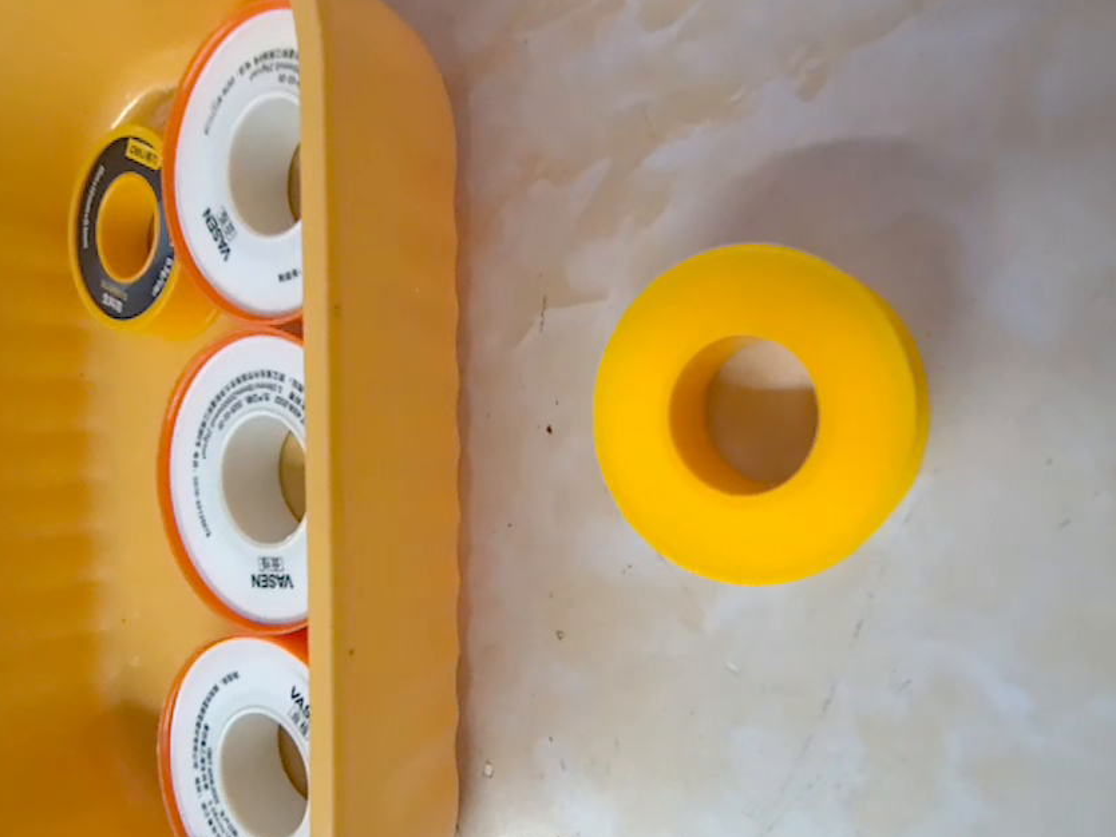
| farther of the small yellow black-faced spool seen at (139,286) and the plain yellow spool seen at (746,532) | small yellow black-faced spool |
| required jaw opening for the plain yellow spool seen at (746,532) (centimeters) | 5.8 |
